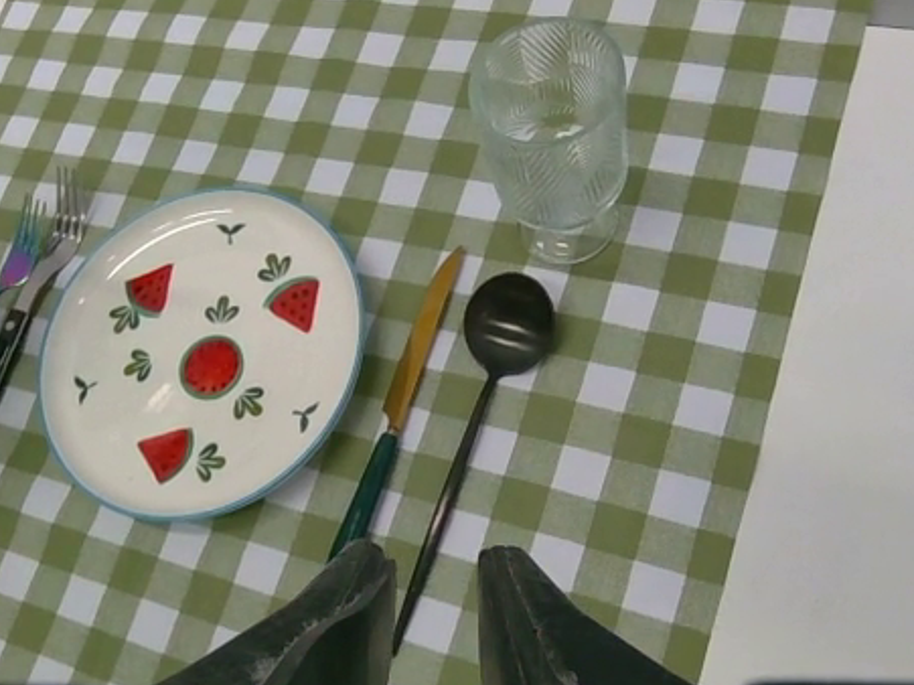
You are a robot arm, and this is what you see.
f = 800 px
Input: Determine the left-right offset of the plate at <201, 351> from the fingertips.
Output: Maybe 14.3 cm to the left.
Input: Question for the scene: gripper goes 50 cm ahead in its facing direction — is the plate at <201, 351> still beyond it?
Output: no
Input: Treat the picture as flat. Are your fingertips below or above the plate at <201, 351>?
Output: In the picture, the fingertips are below the plate at <201, 351>.
